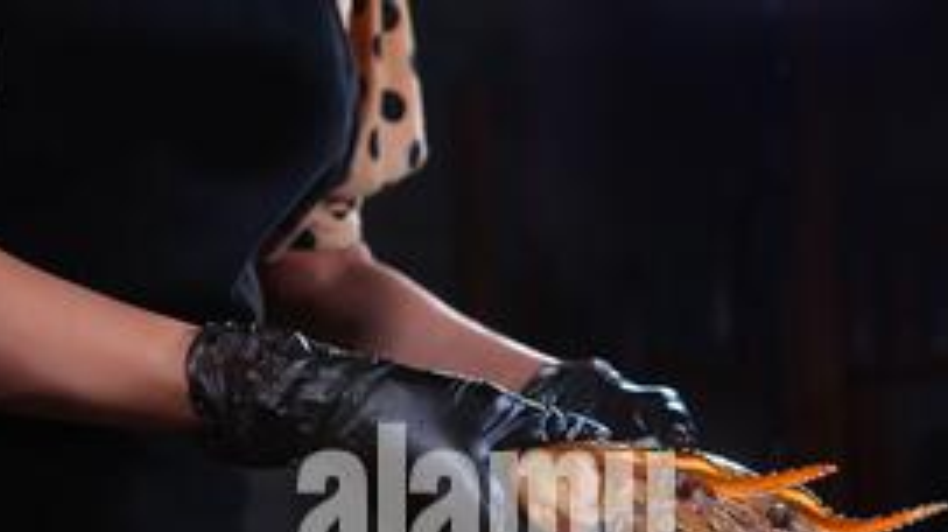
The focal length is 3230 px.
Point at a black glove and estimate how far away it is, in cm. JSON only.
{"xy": [351, 404], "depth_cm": 152.6}
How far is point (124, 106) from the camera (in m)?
1.78
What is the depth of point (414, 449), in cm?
150.2
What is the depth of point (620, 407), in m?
1.74
